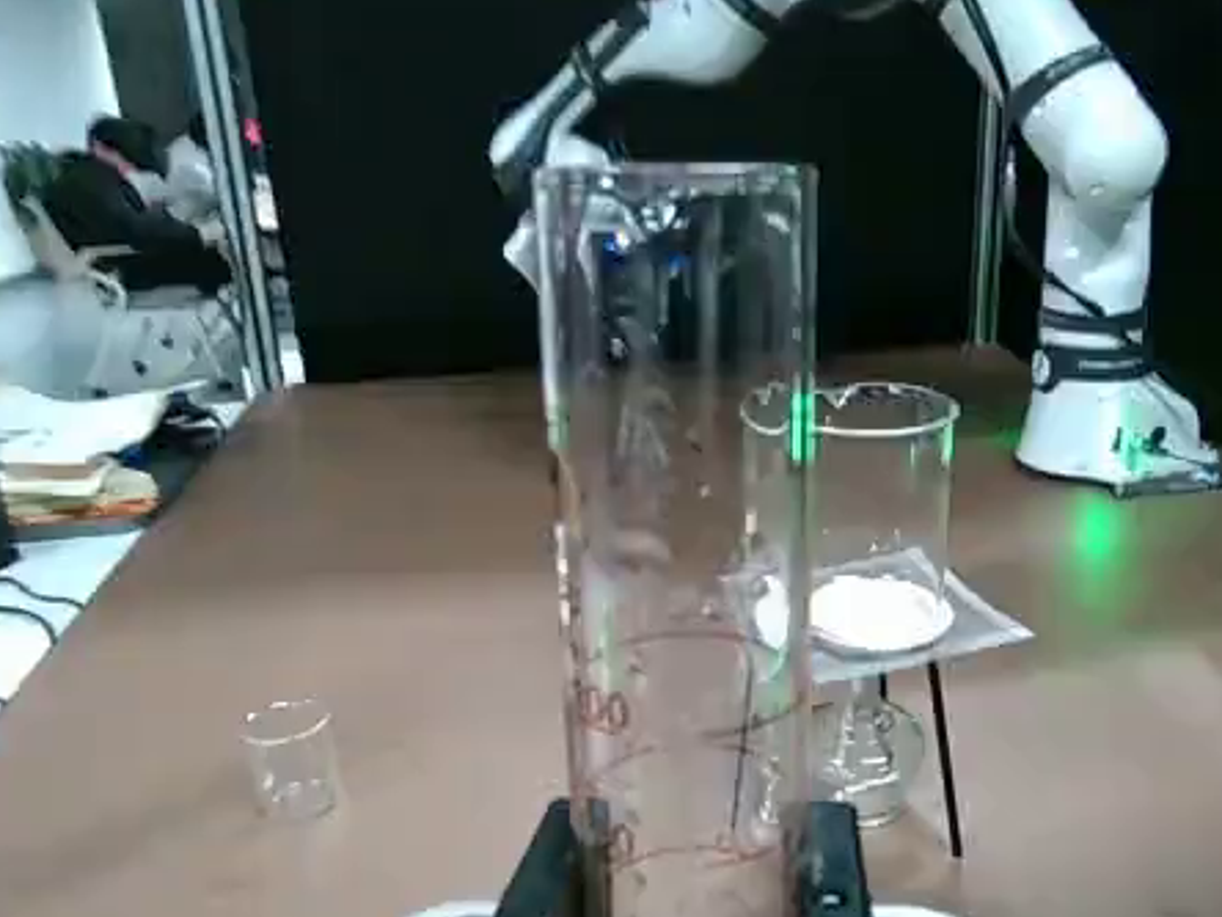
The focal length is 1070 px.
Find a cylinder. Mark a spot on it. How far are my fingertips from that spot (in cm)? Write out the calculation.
Where the fingertips would meet: pixel (705, 854), depth ~ 15.6 cm
Cylinder: pixel (675, 265), depth ~ 11.2 cm
Forward = object depth - fingertip depth = 11.2 - 15.6 = -4.4 cm
Right of the fingertips ~ -0.1 cm
Down from the fingertips ~ -7.6 cm
Straight-line distance = sqrt(forward**2 + right**2 + down**2) = sqrt((-4.4)**2 + (-0.1)**2 + (-7.6)**2) = 8.8 cm
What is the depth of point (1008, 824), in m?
0.62
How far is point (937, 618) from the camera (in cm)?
57.8
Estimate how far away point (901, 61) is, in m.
1.61
